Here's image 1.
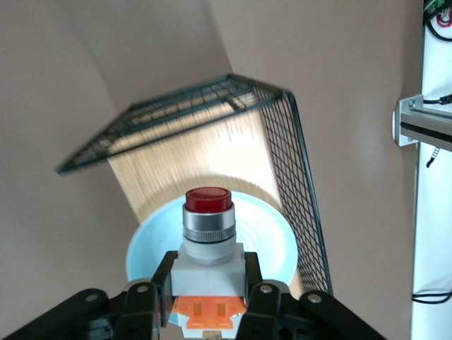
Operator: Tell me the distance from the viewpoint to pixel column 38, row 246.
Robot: 45.9 centimeters
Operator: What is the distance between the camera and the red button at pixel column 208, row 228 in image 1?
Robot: 13.0 centimeters
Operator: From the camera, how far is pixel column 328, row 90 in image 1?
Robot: 42.2 centimeters
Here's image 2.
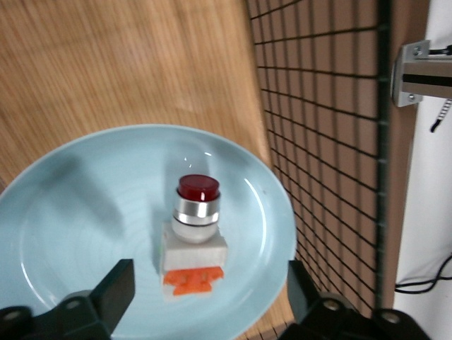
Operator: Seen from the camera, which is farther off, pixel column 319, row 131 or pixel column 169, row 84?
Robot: Pixel column 169, row 84
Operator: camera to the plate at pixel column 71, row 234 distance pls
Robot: 16.7 centimeters
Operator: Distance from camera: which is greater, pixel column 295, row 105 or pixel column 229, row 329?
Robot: Pixel column 229, row 329
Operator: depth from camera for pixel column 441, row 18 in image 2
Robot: 36.0 centimeters
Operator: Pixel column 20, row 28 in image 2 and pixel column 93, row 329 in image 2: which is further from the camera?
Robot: Pixel column 20, row 28 in image 2
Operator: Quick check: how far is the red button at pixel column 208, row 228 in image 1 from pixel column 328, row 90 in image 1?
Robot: 36.9 centimeters
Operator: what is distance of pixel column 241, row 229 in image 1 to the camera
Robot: 30.3 centimeters
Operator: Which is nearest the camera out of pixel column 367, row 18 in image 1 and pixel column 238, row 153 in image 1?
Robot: Pixel column 238, row 153 in image 1
